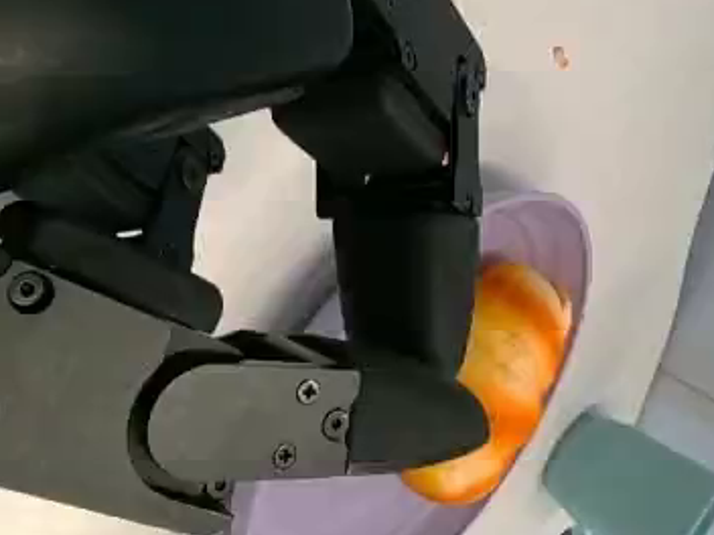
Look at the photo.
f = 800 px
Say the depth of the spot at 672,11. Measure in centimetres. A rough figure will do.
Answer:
The spot at 672,11 sits about 40cm away.
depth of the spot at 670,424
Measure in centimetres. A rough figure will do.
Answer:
Looks like 65cm.
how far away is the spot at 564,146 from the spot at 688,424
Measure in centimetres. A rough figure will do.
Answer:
That's roughly 37cm.
